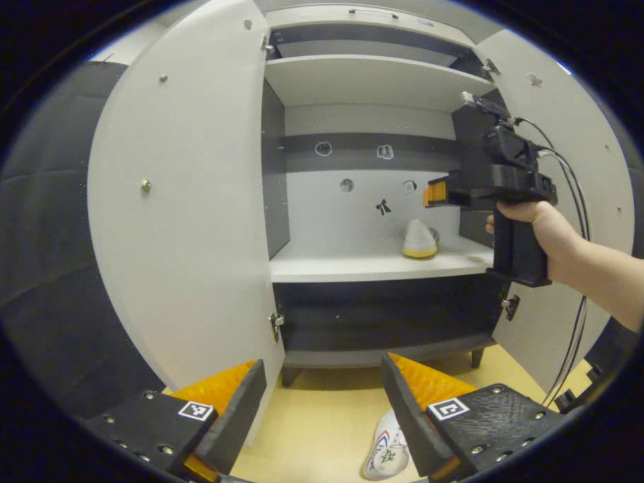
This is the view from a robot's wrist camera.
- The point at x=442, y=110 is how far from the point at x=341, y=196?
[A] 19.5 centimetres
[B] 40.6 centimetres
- [B] 40.6 centimetres
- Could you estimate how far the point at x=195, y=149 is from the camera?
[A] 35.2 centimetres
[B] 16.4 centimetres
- [B] 16.4 centimetres
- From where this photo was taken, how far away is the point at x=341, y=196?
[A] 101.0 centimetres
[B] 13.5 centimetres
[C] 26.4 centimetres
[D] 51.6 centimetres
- [D] 51.6 centimetres
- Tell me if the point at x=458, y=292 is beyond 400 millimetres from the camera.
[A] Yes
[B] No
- [A] Yes
